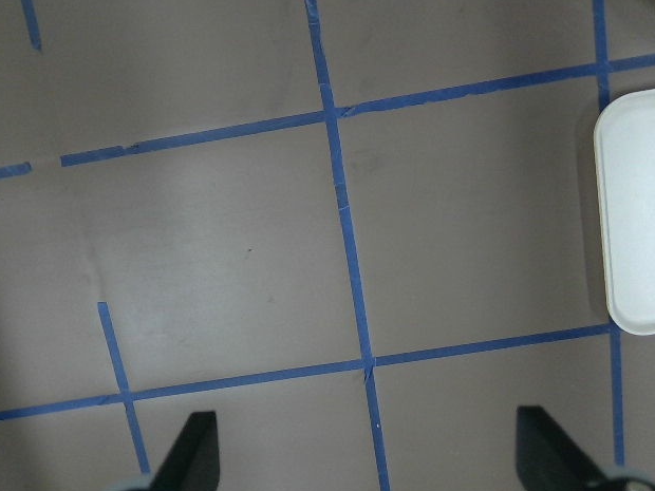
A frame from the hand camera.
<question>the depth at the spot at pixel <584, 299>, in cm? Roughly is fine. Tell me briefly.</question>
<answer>The estimated depth of the spot at pixel <584, 299> from the camera is 46 centimetres.</answer>
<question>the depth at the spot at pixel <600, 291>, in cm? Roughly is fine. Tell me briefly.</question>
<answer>The estimated depth of the spot at pixel <600, 291> from the camera is 46 centimetres.</answer>
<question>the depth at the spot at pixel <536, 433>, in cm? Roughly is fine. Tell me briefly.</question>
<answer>The estimated depth of the spot at pixel <536, 433> from the camera is 13 centimetres.</answer>
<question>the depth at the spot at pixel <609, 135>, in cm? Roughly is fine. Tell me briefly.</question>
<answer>The estimated depth of the spot at pixel <609, 135> from the camera is 43 centimetres.</answer>
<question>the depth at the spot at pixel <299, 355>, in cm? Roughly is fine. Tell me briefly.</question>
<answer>The estimated depth of the spot at pixel <299, 355> from the camera is 48 centimetres.</answer>
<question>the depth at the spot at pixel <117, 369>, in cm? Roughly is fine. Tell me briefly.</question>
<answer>The estimated depth of the spot at pixel <117, 369> from the camera is 49 centimetres.</answer>
